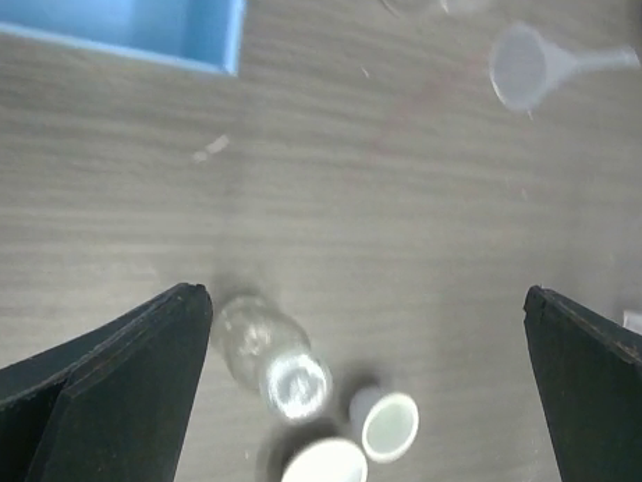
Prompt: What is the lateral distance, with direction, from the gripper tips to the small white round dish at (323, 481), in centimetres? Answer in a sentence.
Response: To be in line with the small white round dish at (323, 481), the fingertips should slide 3.5 centimeters to the left.

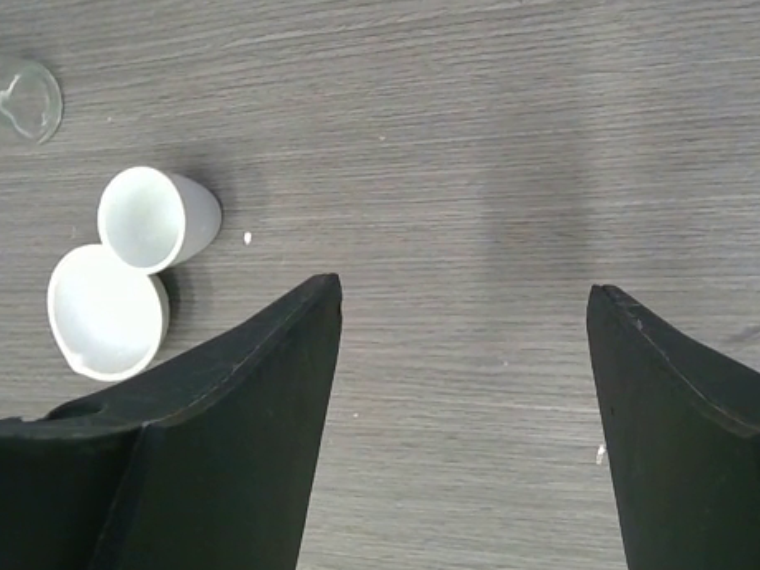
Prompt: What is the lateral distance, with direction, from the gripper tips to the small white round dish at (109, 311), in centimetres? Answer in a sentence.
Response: To be in line with the small white round dish at (109, 311), the fingertips should slide 17.2 centimeters to the left.

